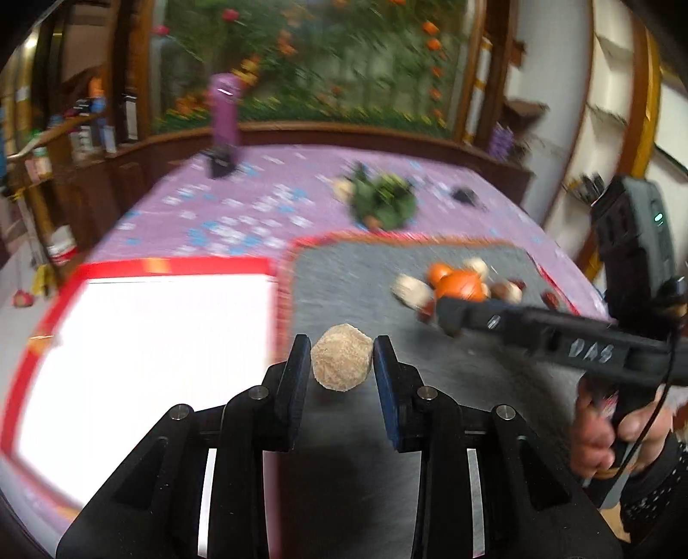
<question>For the red-rimmed white tray seen at (x=172, y=269) and the purple bottle seen at (x=226, y=112), which is farther from the camera?</question>
<answer>The purple bottle</answer>
<question>For the rough tan round fruit seen at (x=342, y=363) and the grey felt mat seen at (x=366, y=280), which is farther from the camera?</question>
<answer>The grey felt mat</answer>
<question>For the purple flowered tablecloth seen at (x=258, y=207) and the surface at (x=191, y=336), which is farther from the camera?</question>
<answer>The purple flowered tablecloth seen at (x=258, y=207)</answer>
